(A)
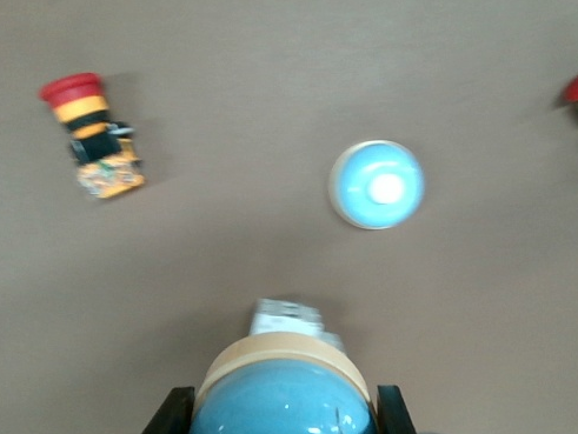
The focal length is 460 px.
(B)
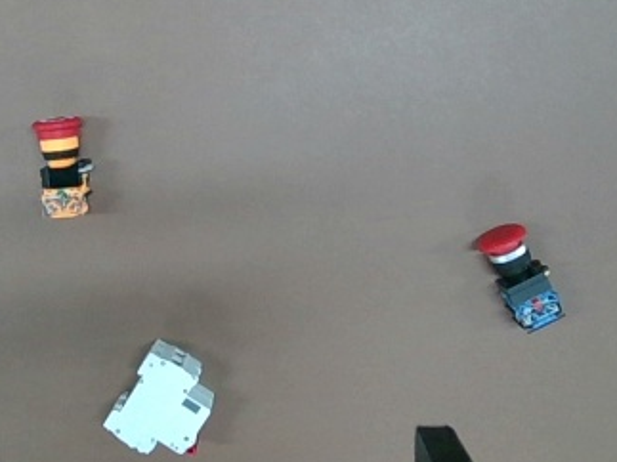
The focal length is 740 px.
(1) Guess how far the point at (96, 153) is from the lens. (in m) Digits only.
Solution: 0.582
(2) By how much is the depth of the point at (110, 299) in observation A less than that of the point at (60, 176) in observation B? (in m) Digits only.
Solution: 0.214
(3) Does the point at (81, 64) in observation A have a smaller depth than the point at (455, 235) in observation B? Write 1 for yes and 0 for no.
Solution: 1
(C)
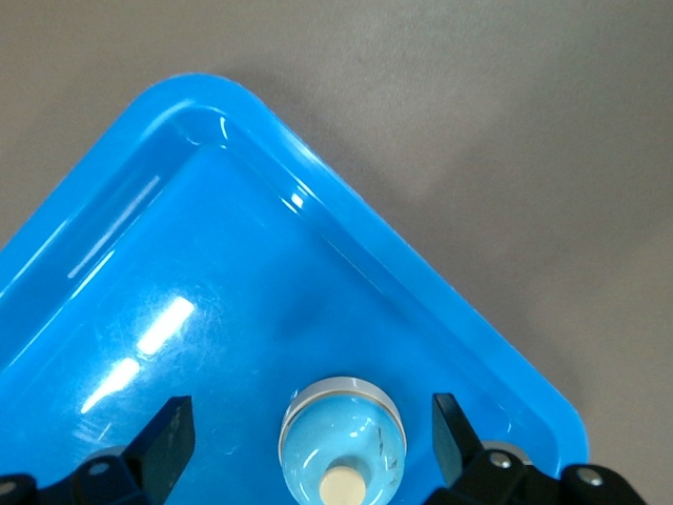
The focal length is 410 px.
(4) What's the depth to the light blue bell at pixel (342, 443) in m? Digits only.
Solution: 0.183
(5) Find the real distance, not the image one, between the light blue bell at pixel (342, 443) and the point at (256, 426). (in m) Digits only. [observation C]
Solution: 0.057
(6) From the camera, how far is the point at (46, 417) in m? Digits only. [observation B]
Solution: 0.621
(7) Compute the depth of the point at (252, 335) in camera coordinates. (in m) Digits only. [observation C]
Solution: 0.209
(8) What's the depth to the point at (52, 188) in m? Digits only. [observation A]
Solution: 0.331
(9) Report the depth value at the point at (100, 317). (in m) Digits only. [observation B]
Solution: 0.607
